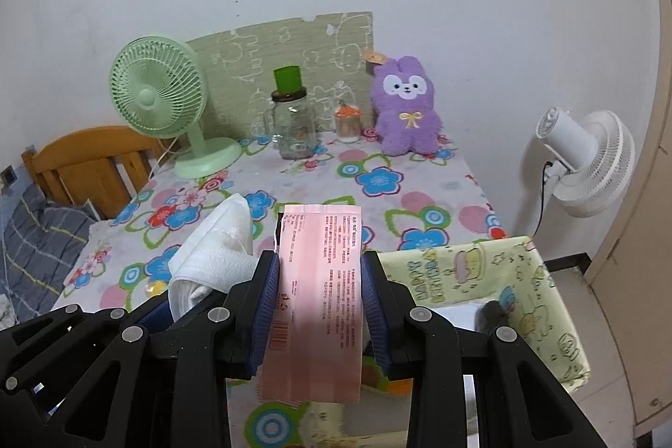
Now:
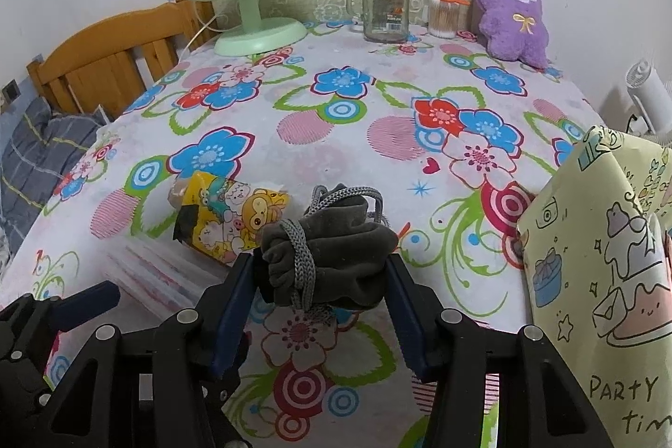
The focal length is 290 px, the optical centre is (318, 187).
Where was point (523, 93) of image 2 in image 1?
[396, 190]
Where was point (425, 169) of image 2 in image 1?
hidden
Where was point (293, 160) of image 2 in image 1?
hidden
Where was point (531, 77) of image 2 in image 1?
[415, 168]
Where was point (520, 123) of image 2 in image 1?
[377, 223]
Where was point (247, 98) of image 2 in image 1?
[192, 221]
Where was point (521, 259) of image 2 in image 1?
hidden
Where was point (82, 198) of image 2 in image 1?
[91, 288]
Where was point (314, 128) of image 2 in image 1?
hidden
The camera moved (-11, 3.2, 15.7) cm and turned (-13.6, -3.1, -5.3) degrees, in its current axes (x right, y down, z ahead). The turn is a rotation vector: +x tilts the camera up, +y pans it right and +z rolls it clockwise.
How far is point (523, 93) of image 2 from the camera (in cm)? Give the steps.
Same point in image 1: (396, 190)
Lens distortion: too large to triangulate
Depth by eye ~ 29.5 cm
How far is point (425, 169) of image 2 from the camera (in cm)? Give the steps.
Same point in image 1: hidden, so can't triangulate
Depth by eye ~ 21.7 cm
